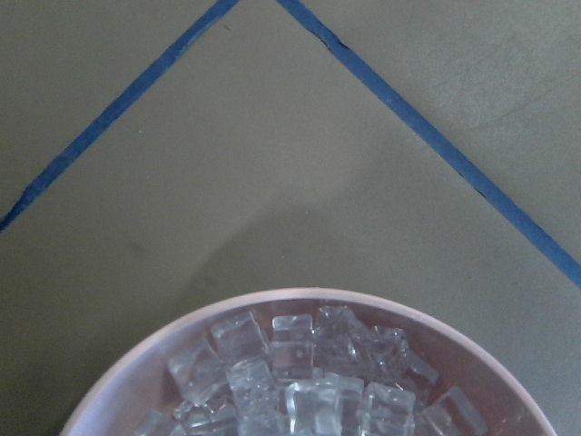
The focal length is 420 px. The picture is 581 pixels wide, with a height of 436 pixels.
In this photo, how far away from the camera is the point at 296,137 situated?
0.26m

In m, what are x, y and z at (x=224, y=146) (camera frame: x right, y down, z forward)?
(-0.041, -0.043, 0.255)

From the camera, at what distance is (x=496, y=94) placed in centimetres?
25.3

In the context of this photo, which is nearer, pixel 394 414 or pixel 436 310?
pixel 394 414

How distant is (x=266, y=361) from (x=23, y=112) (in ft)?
0.70

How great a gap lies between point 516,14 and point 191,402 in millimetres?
289

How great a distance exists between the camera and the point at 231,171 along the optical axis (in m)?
0.26

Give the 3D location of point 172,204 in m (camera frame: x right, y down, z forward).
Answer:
(-0.072, -0.007, 0.254)

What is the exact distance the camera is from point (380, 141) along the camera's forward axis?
254mm

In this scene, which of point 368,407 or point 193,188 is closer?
point 368,407

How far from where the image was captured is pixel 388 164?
25.3 cm

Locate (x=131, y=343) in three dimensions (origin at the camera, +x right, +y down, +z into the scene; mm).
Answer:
(-96, 76, 251)

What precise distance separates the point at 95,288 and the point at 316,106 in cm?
17.3

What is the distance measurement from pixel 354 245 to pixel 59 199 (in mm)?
181

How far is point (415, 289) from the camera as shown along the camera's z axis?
249 mm

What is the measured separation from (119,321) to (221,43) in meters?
0.18

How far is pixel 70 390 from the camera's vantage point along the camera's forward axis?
0.821 ft

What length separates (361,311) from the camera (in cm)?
19.0

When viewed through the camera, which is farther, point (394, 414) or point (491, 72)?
point (491, 72)

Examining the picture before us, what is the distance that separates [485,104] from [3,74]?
29.7 cm

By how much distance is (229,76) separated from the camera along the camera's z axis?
25.7 cm
